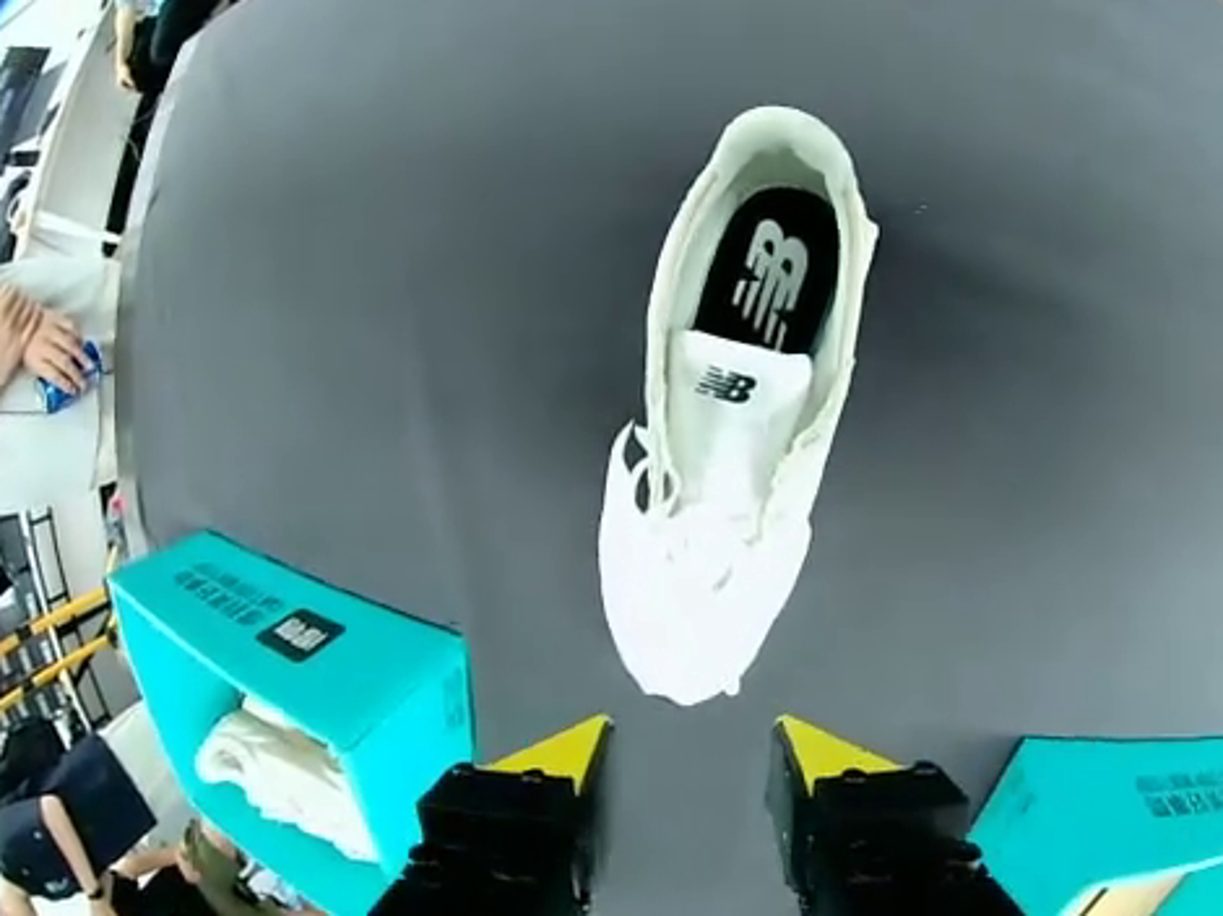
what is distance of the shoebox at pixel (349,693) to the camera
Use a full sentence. Seen from the camera, the shoebox at pixel (349,693) lies at a depth of 27.7 centimetres.
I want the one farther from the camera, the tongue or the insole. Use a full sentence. Comparing the tongue with the insole, the object at greater depth is the insole.
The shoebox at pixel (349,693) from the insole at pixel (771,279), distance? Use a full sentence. The insole at pixel (771,279) lies at a distance from the shoebox at pixel (349,693) of about 33.2 centimetres.
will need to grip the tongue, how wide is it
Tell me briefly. The breadth of the tongue is about 4.8 centimetres.
